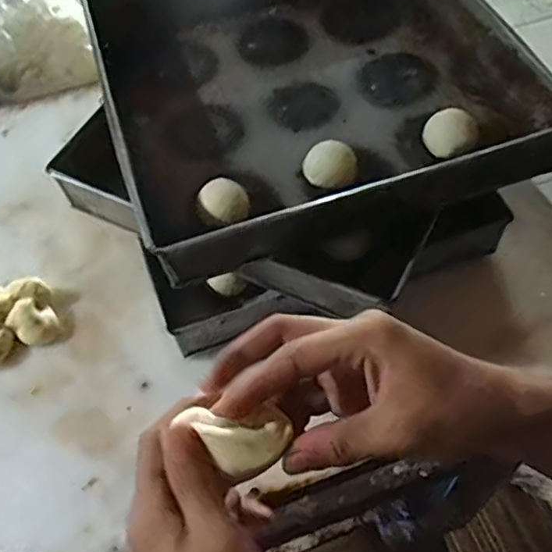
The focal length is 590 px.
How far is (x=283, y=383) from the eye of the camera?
318 mm

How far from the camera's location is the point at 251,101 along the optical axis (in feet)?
2.29

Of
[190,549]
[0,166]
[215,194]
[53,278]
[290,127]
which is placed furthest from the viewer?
[0,166]

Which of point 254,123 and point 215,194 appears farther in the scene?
point 254,123

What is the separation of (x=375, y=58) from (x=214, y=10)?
0.22 m

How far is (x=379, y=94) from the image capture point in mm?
693

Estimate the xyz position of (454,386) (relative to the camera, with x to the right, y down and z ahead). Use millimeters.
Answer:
(95, 59, 312)

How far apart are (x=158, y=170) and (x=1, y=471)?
374 millimetres

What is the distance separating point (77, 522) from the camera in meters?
0.60

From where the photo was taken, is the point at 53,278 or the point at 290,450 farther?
the point at 53,278

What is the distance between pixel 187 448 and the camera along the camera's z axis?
0.31 metres

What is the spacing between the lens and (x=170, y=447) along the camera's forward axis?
0.996 feet

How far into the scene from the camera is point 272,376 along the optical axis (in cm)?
31.9

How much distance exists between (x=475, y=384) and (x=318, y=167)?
33.1 centimetres

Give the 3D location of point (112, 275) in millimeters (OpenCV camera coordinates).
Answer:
(-203, -1, 737)

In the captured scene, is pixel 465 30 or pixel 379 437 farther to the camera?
pixel 465 30

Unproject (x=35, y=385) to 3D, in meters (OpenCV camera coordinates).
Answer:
(-0.274, 0.125, 0.672)

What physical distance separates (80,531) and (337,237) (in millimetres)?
409

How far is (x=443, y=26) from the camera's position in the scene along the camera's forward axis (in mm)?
729

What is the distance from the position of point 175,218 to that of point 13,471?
13.06 inches

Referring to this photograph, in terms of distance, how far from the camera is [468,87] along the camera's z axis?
68.3cm

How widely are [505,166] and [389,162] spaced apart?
0.12 m

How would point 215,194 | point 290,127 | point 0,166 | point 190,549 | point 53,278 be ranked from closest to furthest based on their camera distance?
1. point 190,549
2. point 215,194
3. point 290,127
4. point 53,278
5. point 0,166
